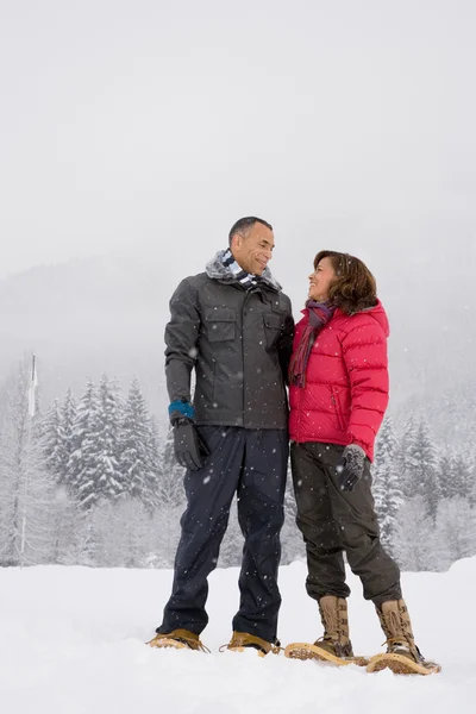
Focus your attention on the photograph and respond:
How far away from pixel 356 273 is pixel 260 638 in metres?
2.29

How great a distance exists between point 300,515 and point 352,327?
1173 mm

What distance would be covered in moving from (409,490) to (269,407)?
125 ft

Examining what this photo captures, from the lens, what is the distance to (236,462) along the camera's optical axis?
4094 millimetres

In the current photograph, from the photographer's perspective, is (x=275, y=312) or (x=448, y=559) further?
(x=448, y=559)

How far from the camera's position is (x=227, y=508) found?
4117 millimetres

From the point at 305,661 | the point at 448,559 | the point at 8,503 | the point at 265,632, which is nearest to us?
the point at 305,661

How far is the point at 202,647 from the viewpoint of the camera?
3.89 metres

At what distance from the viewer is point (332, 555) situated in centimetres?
403

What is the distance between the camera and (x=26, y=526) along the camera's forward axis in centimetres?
2888

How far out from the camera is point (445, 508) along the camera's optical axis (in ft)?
126

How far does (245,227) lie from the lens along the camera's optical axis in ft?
14.9

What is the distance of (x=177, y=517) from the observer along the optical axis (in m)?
37.1

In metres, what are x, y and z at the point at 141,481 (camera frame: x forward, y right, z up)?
(39.12, -5.66, -7.26)

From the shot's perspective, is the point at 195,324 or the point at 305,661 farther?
the point at 195,324

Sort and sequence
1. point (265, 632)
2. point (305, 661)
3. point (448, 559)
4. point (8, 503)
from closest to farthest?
point (305, 661) < point (265, 632) < point (8, 503) < point (448, 559)

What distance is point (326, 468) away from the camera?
389cm

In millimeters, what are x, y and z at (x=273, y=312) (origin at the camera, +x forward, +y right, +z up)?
(4449, 233, 296)

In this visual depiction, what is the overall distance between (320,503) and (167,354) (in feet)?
4.42

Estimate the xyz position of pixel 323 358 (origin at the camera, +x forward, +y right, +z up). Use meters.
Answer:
(4.04, 0.51, -0.01)

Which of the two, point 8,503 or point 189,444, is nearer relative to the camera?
point 189,444

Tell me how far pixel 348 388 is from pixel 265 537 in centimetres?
107

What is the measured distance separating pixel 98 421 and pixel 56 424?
3929 millimetres
